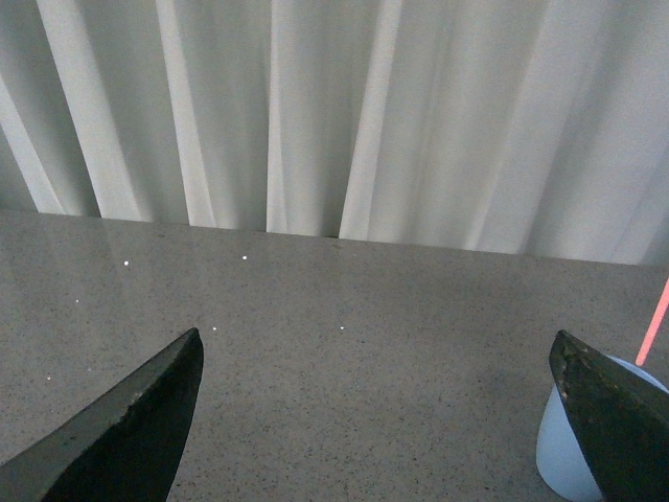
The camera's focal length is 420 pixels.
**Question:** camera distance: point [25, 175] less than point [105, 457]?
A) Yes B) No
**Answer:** B

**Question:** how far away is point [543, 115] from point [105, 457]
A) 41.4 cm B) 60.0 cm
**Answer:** B

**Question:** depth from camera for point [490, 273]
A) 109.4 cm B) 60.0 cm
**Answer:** B

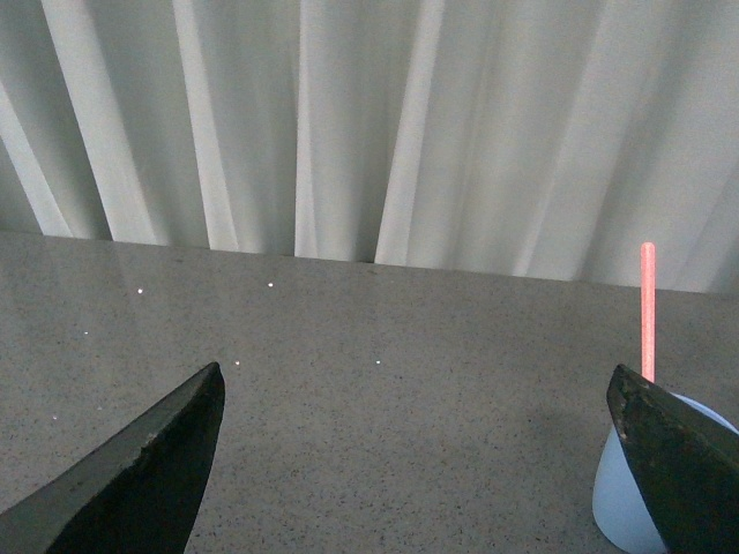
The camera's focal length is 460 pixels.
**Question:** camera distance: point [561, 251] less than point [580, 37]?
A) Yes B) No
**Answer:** B

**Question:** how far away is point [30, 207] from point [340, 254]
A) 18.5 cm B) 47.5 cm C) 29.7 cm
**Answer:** B

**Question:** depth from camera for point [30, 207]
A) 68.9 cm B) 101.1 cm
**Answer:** A

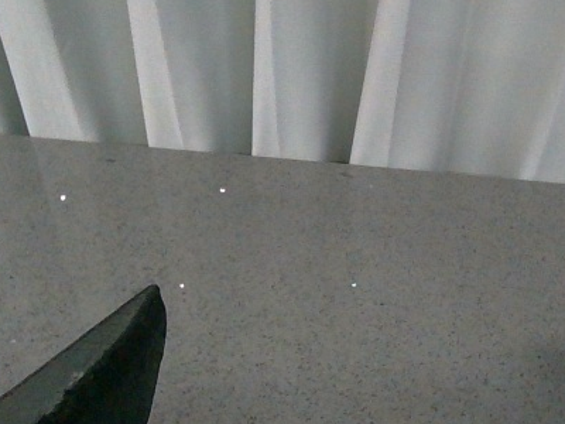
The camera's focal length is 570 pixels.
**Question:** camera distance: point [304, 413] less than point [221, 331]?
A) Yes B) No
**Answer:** A

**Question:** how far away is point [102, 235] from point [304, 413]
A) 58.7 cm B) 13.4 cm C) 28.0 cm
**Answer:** C

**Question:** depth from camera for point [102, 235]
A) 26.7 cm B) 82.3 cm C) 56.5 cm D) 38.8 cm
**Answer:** C

